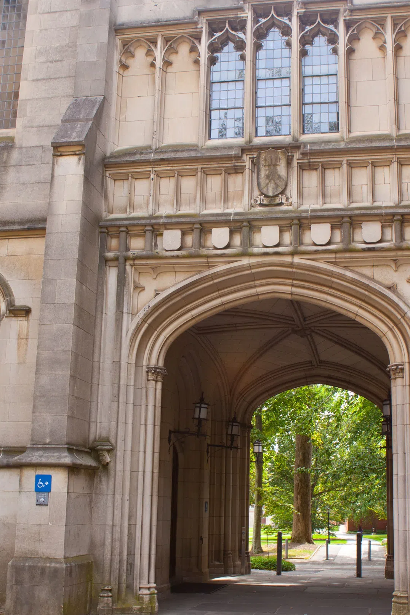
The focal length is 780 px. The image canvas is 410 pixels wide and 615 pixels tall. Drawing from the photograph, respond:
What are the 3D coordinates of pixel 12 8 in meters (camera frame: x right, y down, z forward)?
(-3.38, -5.25, 13.90)

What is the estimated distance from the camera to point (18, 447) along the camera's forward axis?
1131cm

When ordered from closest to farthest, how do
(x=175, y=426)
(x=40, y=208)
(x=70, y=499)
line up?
1. (x=70, y=499)
2. (x=40, y=208)
3. (x=175, y=426)

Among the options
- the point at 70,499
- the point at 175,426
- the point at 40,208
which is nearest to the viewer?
the point at 70,499

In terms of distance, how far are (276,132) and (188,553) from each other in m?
9.38

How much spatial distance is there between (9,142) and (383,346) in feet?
30.6

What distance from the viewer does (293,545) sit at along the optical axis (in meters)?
30.9

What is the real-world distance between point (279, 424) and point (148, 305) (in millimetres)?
17687

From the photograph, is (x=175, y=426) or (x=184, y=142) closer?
(x=184, y=142)

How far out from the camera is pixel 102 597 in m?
10.7

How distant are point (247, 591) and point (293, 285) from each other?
250 inches

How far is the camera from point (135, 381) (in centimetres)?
1159

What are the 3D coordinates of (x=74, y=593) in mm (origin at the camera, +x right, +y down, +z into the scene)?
(-1704, 3752, 10221)

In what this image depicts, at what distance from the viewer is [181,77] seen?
12734 millimetres

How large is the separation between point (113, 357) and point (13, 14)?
261 inches

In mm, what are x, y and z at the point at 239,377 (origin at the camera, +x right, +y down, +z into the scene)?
(832, 1695, 18724)

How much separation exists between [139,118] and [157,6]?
195cm

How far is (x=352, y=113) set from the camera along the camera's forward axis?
11894 mm

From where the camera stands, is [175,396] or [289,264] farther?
[175,396]

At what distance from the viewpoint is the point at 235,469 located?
61.2 ft

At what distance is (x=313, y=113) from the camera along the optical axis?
12182 millimetres

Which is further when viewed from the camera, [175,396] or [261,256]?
[175,396]

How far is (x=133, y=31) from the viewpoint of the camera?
12816 mm
